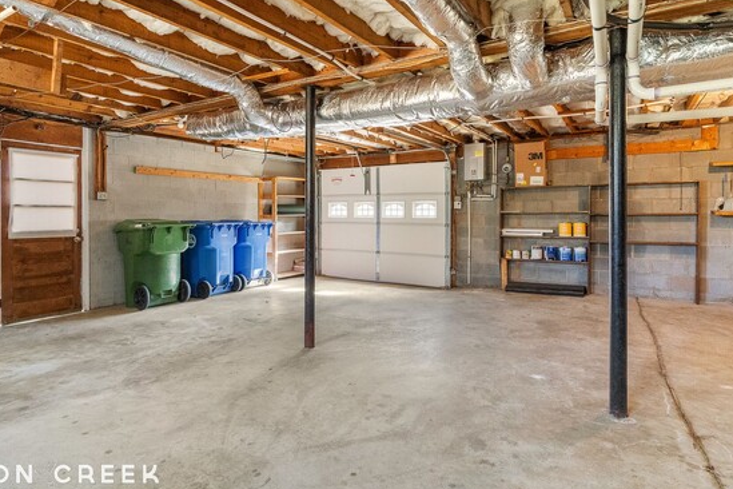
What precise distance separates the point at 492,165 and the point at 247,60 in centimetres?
442

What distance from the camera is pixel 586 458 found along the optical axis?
2.06m

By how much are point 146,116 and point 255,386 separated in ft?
11.2

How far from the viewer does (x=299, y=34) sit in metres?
2.75

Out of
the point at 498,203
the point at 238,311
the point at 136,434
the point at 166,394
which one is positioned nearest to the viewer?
the point at 136,434

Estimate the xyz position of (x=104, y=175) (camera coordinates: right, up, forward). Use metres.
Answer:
(-3.19, 0.84, 5.35)

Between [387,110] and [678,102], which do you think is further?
[678,102]

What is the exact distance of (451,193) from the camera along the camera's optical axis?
7.03 metres

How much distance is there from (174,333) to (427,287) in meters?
3.95

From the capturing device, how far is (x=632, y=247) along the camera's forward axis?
236 inches

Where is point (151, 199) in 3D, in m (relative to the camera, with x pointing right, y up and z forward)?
(-2.86, 0.60, 5.84)

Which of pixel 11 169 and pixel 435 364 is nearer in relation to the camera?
pixel 435 364

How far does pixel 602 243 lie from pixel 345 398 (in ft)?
16.2

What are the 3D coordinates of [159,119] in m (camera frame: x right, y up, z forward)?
(-2.34, 1.41, 4.94)

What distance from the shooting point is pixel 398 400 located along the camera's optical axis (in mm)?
2686

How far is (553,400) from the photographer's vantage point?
2.69m

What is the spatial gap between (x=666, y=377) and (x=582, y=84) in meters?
2.06

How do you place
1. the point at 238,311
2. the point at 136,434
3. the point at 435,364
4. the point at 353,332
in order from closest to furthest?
1. the point at 136,434
2. the point at 435,364
3. the point at 353,332
4. the point at 238,311

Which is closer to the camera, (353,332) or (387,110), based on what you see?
(387,110)

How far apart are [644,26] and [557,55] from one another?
50 centimetres

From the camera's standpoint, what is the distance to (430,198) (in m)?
7.08

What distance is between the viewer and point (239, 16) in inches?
99.0

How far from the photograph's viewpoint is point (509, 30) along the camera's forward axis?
8.50 feet
